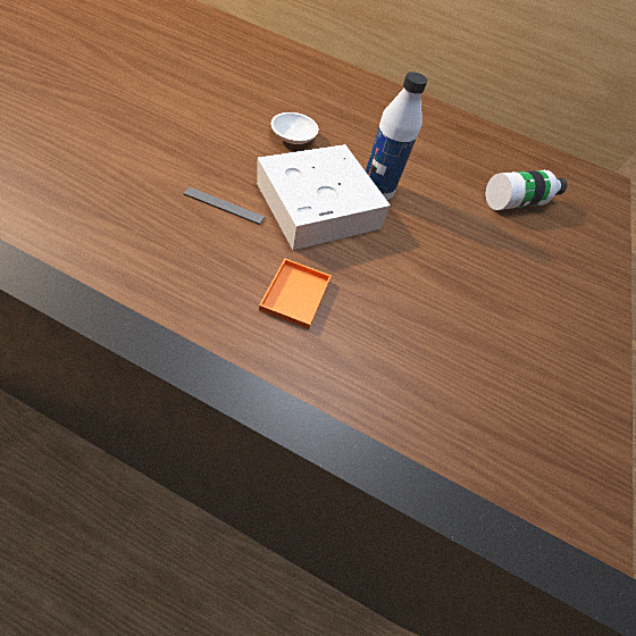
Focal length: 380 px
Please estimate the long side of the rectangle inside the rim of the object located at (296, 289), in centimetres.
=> 8.4
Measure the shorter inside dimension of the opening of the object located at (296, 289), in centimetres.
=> 6.6
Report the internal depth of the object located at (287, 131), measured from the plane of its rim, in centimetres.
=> 1.8
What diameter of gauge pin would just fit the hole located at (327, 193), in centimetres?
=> 3.3
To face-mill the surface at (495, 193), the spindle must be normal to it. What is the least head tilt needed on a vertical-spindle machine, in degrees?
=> 90
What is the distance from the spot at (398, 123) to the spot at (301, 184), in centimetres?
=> 16.1
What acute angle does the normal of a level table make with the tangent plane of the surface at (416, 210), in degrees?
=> 90
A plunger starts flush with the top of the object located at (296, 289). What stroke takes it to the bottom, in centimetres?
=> 1.0
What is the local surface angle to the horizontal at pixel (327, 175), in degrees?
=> 0
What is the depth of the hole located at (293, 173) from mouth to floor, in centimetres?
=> 0.5
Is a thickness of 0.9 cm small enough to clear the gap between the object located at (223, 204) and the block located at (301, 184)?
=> Yes.
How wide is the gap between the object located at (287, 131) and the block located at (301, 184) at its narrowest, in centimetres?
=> 5.9
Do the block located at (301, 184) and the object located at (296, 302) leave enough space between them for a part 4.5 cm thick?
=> No.
